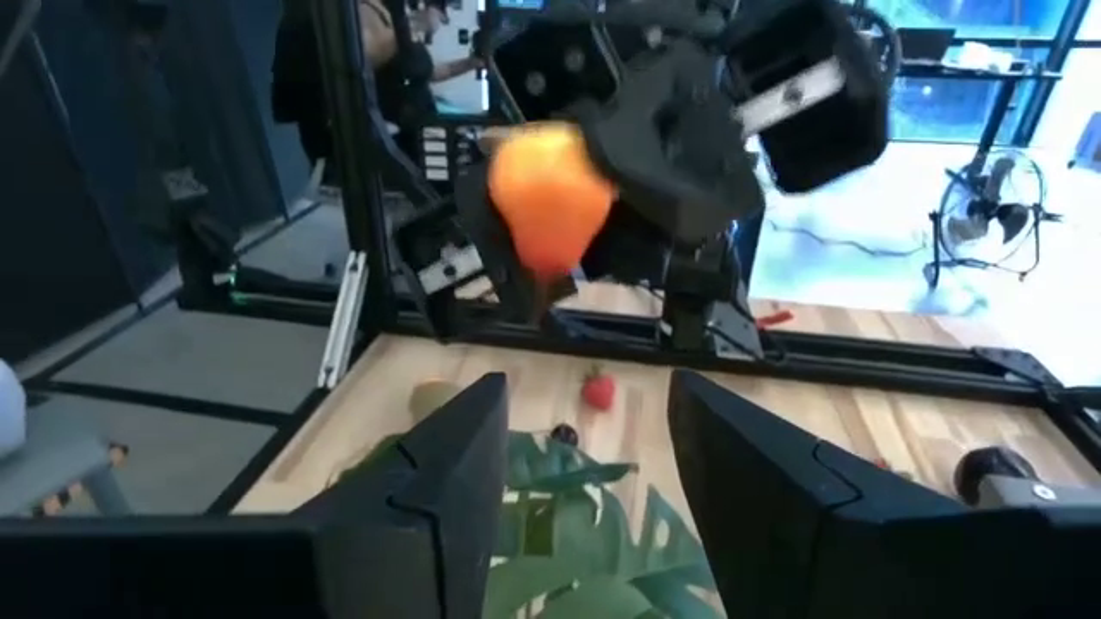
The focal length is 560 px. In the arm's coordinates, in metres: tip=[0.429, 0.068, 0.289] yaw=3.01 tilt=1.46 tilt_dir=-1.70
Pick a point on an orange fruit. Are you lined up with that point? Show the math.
Orange fruit: pixel (547, 193)
Going straight down, the gripper lands: below the image
Offset right in the image ~ -0.010 m
Offset up in the image ~ 0.043 m
Image right, in the arm's axes = (cos(yaw), sin(yaw)) = (cos(3.01), sin(3.01)) = (-0.991, 0.131)
Image up, in the arm's axes = (-sin(yaw), cos(yaw)) = (-0.131, -0.991)
Move = offset right * image right + offset up * image up = -0.010 * (-0.991, 0.131) + 0.043 * (-0.131, -0.991) = (0.004, -0.044) m
New position = tip + move = (0.429, 0.068) + (0.004, -0.044) = (0.433, 0.024) m
Distance to move = sqrt(0.004**2 + (-0.044)**2) = 0.044 m
Lined up (within 0.02 m)? 0.044 >= 0.02, so no
